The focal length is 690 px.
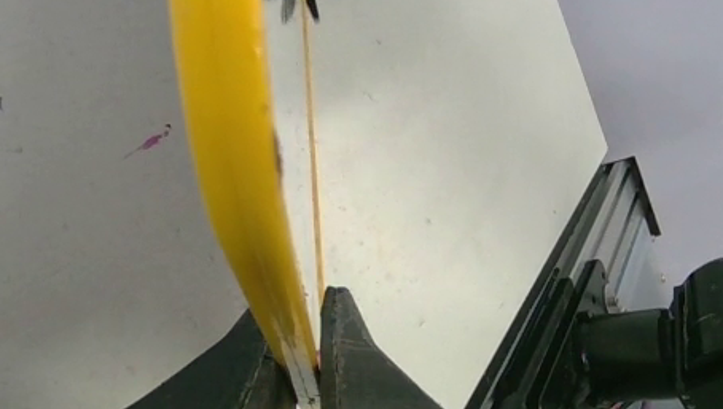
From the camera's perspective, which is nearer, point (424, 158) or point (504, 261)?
point (424, 158)

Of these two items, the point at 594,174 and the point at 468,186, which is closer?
the point at 468,186

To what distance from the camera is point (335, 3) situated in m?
0.346

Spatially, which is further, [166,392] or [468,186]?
[468,186]

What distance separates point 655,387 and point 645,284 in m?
0.255

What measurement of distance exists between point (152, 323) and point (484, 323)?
23.4 cm

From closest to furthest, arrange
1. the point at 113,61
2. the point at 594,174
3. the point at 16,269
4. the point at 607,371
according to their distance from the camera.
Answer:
the point at 16,269 < the point at 113,61 < the point at 607,371 < the point at 594,174

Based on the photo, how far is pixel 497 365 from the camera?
1.331 ft

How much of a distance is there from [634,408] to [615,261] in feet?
0.439

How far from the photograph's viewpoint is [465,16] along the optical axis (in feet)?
1.555

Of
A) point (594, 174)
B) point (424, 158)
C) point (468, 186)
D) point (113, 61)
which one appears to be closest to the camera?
point (113, 61)

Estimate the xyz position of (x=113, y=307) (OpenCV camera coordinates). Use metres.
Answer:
(-0.076, 0.032, 0.209)

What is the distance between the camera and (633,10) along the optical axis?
26.53 inches

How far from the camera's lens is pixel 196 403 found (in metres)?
0.082

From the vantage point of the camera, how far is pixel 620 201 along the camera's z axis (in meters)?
0.685

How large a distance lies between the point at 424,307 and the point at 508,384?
98mm

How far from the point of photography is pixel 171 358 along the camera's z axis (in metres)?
0.221

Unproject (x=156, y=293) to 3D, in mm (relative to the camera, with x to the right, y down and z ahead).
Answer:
(-67, 29, 222)

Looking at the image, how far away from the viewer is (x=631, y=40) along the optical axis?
68.6cm

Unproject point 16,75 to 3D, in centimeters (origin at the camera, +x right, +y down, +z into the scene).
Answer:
(-10.1, -3.8, 19.8)

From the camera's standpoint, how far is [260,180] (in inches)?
2.53

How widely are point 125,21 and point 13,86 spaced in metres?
0.052

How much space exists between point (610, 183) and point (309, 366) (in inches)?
24.96
